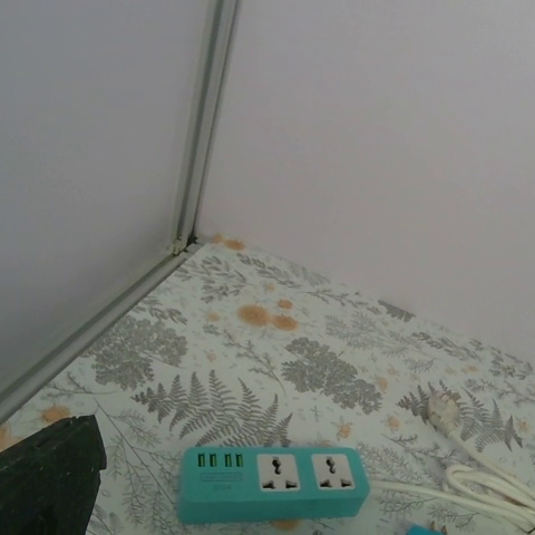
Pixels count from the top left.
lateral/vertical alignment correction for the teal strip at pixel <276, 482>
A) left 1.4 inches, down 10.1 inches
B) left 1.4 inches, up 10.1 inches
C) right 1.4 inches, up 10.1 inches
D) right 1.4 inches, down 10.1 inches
A
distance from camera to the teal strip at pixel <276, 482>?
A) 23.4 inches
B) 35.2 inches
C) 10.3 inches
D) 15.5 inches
D
